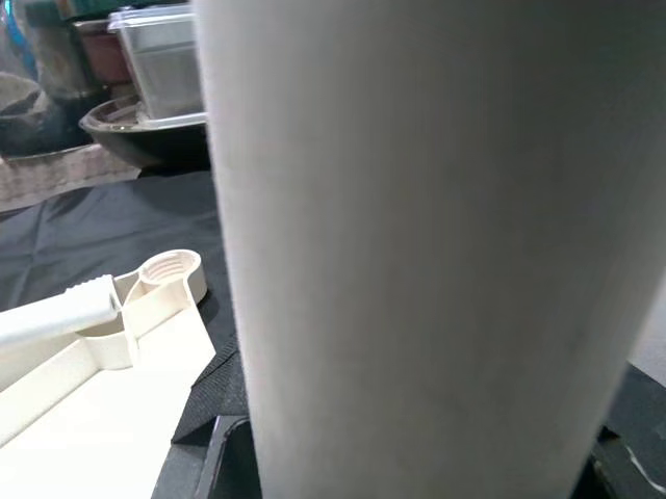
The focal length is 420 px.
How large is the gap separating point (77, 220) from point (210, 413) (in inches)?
17.74

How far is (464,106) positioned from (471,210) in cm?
1.1

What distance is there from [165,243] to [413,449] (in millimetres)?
379

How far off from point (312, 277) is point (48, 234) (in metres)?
0.462

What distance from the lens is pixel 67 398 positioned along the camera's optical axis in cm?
24.4

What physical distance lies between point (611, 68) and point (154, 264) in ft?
1.068

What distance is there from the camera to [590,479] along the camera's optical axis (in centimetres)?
6.4

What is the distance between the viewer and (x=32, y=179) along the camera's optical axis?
1.719ft

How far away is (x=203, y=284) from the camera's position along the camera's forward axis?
311 mm

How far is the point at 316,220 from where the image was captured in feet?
0.160

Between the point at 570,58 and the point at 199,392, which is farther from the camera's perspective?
the point at 199,392

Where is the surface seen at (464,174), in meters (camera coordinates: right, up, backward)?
(0.013, 0.007, -0.044)

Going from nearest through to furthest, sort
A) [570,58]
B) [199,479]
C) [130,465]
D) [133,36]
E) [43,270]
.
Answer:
[570,58], [199,479], [130,465], [43,270], [133,36]

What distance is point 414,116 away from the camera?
1.71 inches

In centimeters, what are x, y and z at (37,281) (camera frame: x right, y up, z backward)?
(-25.3, -3.1, -35.3)

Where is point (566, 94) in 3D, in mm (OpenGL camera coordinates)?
(23, 15, -42)

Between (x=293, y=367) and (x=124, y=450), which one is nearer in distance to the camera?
(x=293, y=367)

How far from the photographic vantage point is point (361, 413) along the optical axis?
0.186ft

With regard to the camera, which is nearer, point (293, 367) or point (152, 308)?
point (293, 367)

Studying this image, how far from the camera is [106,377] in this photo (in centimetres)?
25.6

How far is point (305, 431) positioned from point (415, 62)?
2.02 inches

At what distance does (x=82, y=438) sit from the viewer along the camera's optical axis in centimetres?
22.5

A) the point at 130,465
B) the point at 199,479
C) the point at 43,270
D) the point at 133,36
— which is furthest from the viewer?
the point at 133,36
